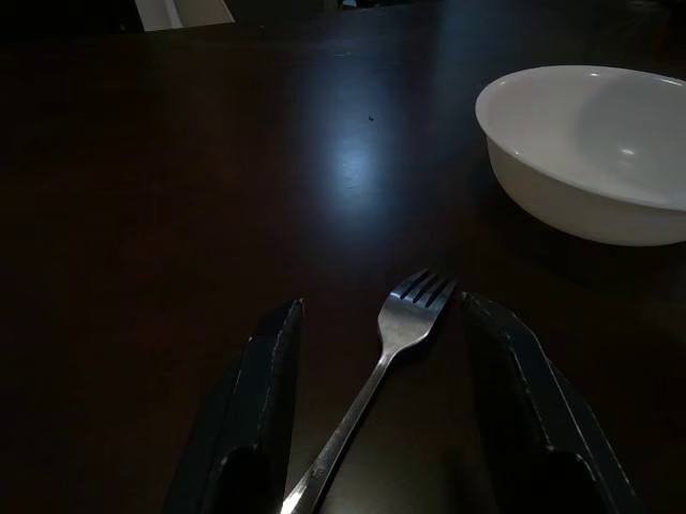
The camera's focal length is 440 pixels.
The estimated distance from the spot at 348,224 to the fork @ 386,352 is 3.9 inches.
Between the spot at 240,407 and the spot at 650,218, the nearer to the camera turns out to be the spot at 240,407.
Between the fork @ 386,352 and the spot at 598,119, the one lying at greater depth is the spot at 598,119.
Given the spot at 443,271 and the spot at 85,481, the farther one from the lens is the spot at 443,271.
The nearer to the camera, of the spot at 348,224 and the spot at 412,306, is the spot at 412,306.
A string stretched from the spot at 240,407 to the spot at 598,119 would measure 11.8 inches.
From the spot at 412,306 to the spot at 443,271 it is 1.6 inches.
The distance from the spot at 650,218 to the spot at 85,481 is 9.6 inches.
